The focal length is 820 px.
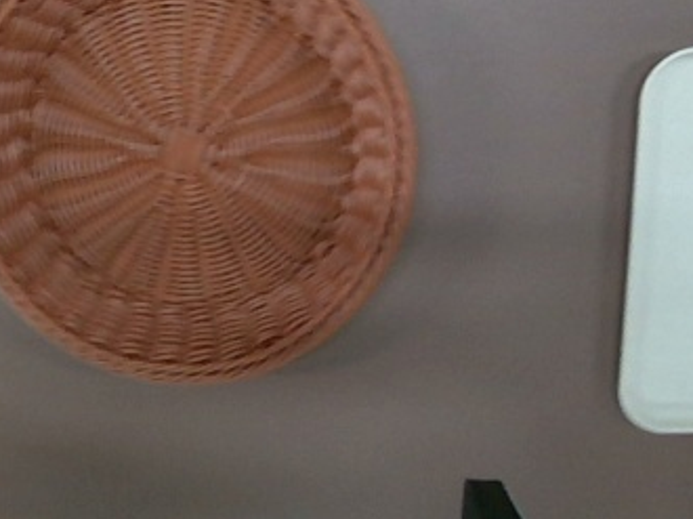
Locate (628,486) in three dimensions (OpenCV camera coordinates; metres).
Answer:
(0.204, 0.164, 0.612)

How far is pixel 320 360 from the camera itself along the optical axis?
58.4 cm

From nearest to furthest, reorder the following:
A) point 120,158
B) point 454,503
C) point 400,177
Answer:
point 400,177, point 120,158, point 454,503

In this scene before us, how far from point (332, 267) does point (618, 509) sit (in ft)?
0.937

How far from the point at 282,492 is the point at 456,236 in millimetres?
231

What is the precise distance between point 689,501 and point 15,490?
0.500 m

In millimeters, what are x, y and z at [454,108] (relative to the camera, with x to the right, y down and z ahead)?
(71, -100, 541)

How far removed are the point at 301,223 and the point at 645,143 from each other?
0.762 ft

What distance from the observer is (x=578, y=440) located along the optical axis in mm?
602

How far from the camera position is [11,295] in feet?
1.691

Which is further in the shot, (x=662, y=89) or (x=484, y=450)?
(x=484, y=450)

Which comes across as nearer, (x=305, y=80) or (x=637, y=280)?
(x=305, y=80)

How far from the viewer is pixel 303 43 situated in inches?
20.25

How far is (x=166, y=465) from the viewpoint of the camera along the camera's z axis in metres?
0.604

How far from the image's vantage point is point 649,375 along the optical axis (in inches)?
23.17

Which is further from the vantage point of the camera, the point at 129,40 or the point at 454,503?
the point at 454,503

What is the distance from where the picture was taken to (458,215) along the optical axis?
0.560m

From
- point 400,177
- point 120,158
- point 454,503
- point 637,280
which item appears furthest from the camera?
point 454,503

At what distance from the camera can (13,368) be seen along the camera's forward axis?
1.917 feet

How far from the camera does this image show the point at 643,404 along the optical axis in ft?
1.943

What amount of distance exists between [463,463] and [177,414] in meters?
0.211

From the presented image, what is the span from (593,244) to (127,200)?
0.318 m

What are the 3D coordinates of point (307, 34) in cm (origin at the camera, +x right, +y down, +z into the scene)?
(-2.5, -14.2, 51.0)
